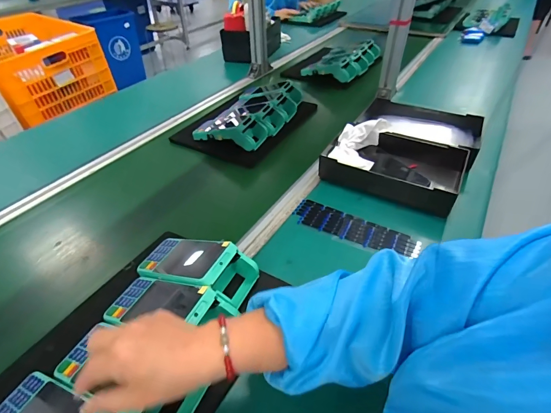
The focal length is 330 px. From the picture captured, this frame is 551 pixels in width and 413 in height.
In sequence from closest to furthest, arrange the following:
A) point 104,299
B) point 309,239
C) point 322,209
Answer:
point 104,299 < point 309,239 < point 322,209

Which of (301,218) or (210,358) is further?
(301,218)

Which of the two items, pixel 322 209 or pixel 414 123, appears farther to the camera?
pixel 414 123

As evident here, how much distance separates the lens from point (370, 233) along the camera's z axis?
55.1 centimetres

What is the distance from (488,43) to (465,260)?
1.55 m

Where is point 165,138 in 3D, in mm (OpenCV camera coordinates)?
(-282, -173, 845)

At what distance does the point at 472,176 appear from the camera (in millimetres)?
671

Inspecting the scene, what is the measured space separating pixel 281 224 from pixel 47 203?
49.0cm

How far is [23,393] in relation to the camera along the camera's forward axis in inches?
14.22

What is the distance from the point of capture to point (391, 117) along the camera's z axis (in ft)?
2.74

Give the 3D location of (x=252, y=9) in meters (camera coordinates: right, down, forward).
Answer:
(-0.073, -0.633, 1.065)

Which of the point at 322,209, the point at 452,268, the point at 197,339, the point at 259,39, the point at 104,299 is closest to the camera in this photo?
the point at 452,268

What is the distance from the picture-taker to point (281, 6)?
1.79 m

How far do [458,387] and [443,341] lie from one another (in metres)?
0.03

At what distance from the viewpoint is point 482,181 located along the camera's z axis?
0.65 metres

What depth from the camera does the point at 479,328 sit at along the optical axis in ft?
0.72

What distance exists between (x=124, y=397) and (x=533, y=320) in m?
0.30

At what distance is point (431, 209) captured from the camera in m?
0.59

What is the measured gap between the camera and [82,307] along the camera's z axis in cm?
47.1

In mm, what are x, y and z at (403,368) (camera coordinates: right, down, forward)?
(110, 139, 285)

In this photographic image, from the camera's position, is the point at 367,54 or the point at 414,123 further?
the point at 367,54

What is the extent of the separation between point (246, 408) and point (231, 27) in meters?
1.23

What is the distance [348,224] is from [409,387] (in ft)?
1.09
